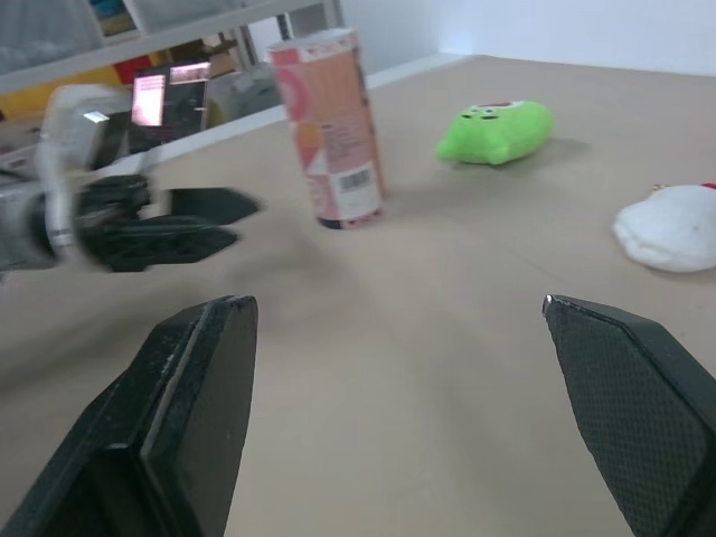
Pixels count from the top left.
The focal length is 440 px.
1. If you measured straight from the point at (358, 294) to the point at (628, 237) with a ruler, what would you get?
17.2 cm
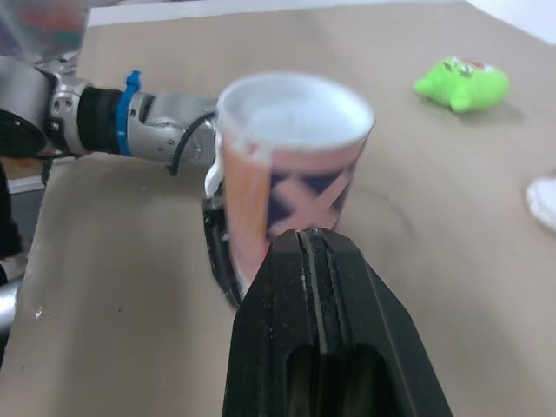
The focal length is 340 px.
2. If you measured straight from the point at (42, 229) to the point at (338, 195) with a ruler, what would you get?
25.3 cm
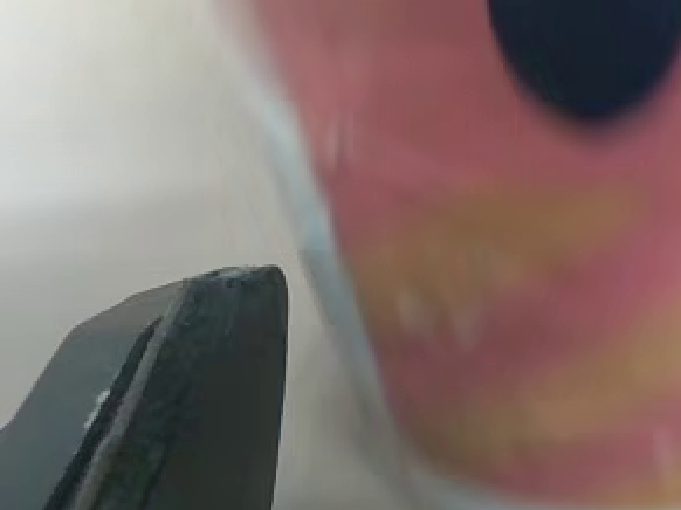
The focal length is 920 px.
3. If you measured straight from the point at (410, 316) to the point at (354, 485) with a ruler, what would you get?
3.1 cm
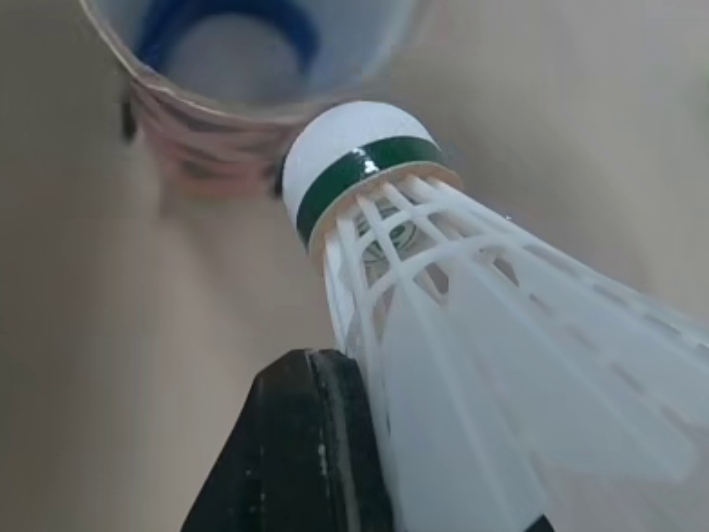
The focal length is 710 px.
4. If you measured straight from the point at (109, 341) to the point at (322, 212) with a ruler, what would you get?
12.2 cm
